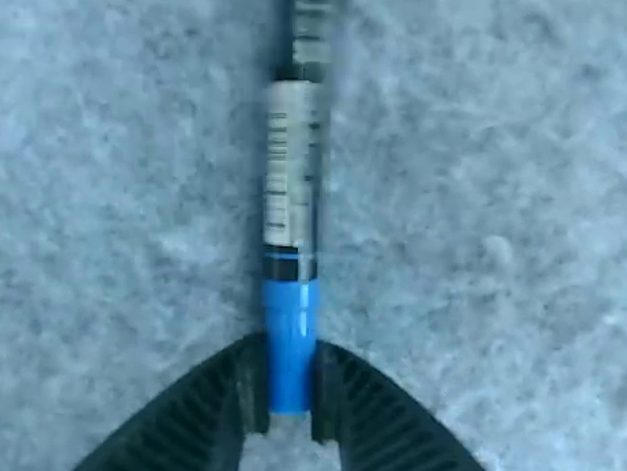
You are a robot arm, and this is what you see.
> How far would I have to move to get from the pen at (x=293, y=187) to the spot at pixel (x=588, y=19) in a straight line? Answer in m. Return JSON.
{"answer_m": 0.065}
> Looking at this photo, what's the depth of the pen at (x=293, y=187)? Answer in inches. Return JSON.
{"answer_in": 4.5}
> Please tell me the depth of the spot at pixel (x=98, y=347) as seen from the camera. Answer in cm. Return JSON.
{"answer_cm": 11.9}
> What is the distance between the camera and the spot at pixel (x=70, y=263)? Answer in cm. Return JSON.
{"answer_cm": 11.8}
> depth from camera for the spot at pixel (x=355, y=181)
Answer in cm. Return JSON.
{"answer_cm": 11.9}
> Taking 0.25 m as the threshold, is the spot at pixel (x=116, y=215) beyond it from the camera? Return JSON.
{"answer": false}
